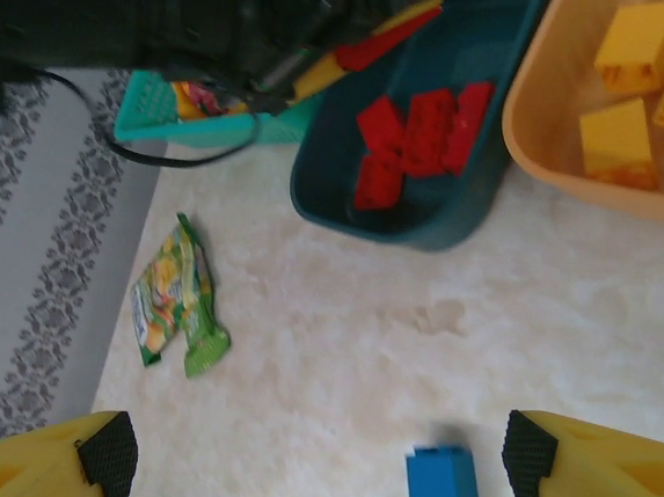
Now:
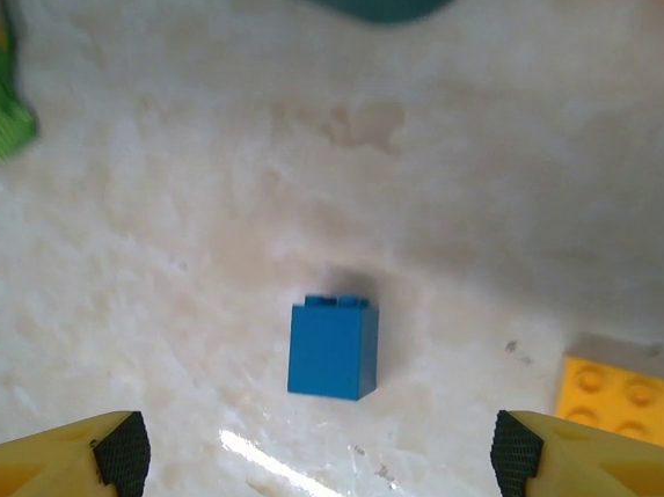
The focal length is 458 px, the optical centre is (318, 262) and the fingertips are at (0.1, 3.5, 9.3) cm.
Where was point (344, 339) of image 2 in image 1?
[443, 478]
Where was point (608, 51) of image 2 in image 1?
[594, 245]
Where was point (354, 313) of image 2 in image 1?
[447, 458]
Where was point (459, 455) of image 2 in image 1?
out of view
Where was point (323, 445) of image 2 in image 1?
out of view
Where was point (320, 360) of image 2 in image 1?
[431, 496]
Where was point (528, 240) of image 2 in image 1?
[571, 389]
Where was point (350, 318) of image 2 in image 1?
[445, 462]
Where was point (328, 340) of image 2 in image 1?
[432, 480]
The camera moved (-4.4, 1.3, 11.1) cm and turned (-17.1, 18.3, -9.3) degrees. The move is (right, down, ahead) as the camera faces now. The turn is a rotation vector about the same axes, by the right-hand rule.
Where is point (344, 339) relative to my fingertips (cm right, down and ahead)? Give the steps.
In image 1: (443, 478)
Lens distortion: small
Corrected for the turn = (443, 478) rotated by (17.1, -18.3, 9.3) degrees = (267, 328)
Shift in x = 267 - 344 = -77 px
Pixels from centre = 267 - 318 = -51 px
Depth = (focal length * move right - pixels from centre * move ahead) / shift = (458 * (-4.4) - (-51) * 11.1) / (-77) = (-2015.2 - (-566.1)) / (-77) = -1449.1 / (-77) = 18.8 cm
Right of the camera = (x - centre x) * depth / focal length = (344 - 318) * 18.8 / 458 = 1.1 cm
Down from the camera = (y - centre y) * depth / focal length = (339 - 262) * 18.8 / 458 = 3.2 cm
From the fingertips = (right, down, depth) - fingertips = (1.1, 3.2, 18.8) - (0.1, 3.5, 9.3) = (1.0, -0.3, 9.5) cm
If I closed now, would that point be between the fingertips? no
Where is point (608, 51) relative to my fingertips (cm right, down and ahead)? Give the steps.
In image 1: (594, 245)
Lens distortion: small
Corrected for the turn = (594, 245) rotated by (17.1, -18.3, 9.3) degrees = (438, 144)
Shift in x = 438 - 608 = -170 px
Pixels from centre = 438 - 318 = 120 px
Depth = (focal length * move right - pixels from centre * move ahead) / shift = (458 * (-4.4) - 120 * 11.1) / (-170) = (-2015.2 - 1332) / (-170) = -3347.2 / (-170) = 19.7 cm
Right of the camera ≈ 12.7 cm
Down from the camera ≈ -9.2 cm
From the fingertips = (right, down, depth) - fingertips = (12.7, -9.2, 19.7) - (0.1, 3.5, 9.3) = (12.6, -12.7, 10.4) cm
If I closed now, would that point be between the fingertips? no
